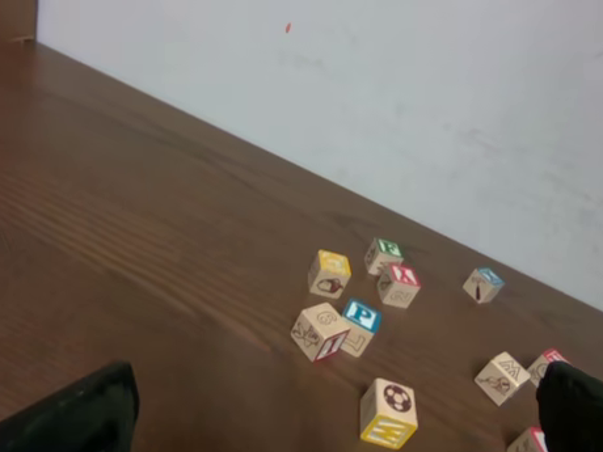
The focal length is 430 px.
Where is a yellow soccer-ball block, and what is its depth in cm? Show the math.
Pixel: (388, 412)
Edges: (388, 380), (388, 447)
Size in pixels = 447 - 380 = 67 px
True size ≈ 4.4 cm
Distance = focal length * true size / size in pixels = 430 * 4.4 / 67 = 28.2 cm
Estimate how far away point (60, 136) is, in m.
0.444
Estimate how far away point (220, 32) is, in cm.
57.4
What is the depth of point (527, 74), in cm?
52.4
